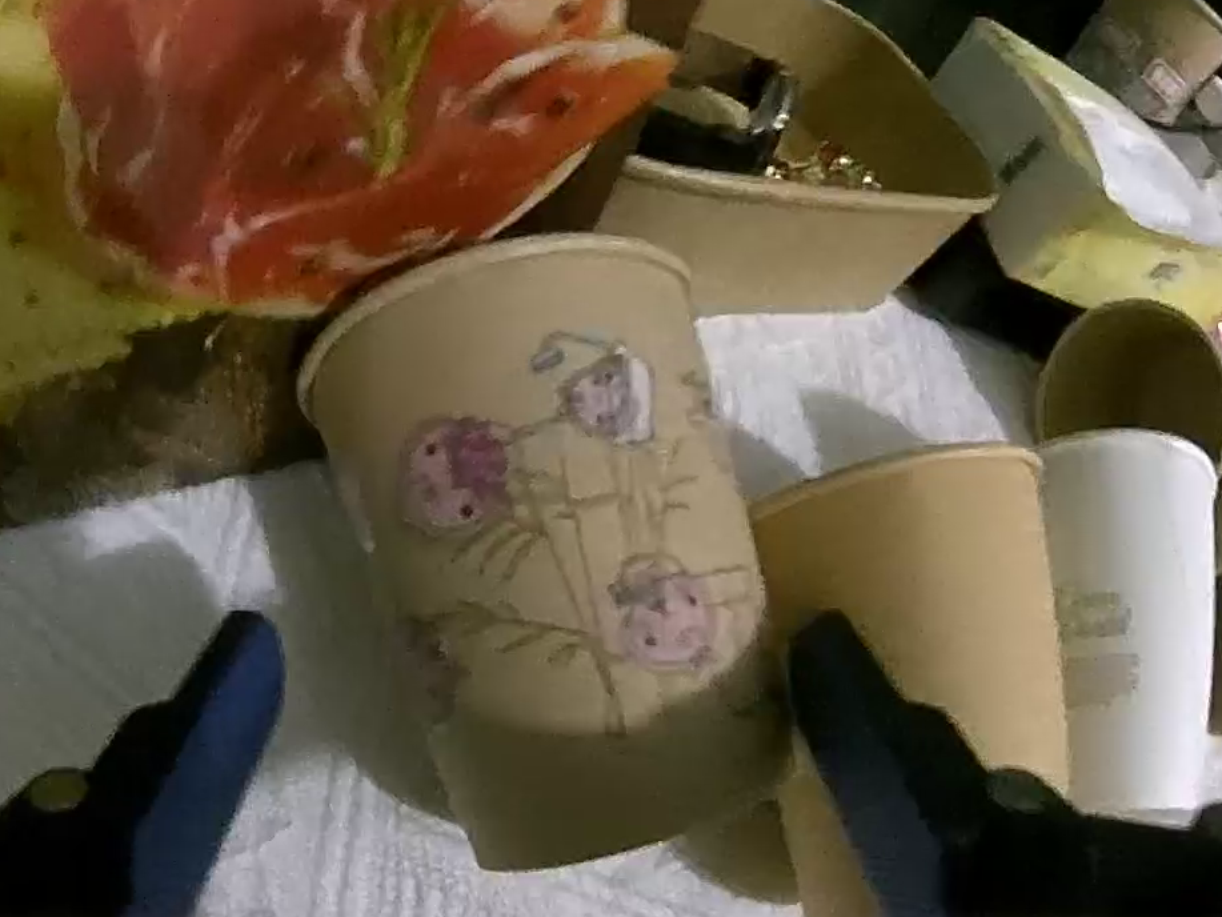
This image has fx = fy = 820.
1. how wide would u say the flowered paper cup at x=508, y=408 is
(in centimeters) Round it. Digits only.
5
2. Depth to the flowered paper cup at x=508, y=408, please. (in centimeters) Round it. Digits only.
11
